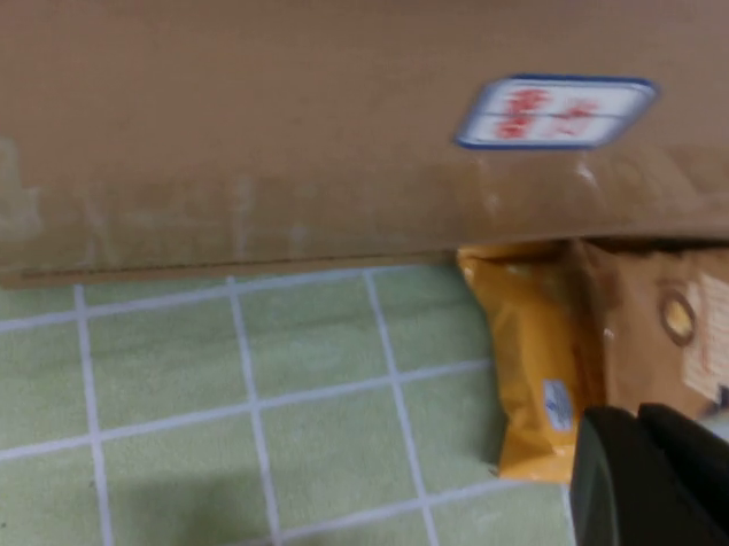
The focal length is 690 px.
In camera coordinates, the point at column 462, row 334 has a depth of 0.261 m.
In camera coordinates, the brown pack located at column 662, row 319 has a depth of 0.236 m.
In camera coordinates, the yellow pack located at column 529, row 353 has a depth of 0.237 m.
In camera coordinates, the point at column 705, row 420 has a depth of 0.231 m.
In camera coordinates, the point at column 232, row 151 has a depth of 0.161 m.
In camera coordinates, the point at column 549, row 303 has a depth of 0.242 m.
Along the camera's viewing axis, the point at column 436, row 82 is 0.142 m out.
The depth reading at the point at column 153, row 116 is 0.144 m.
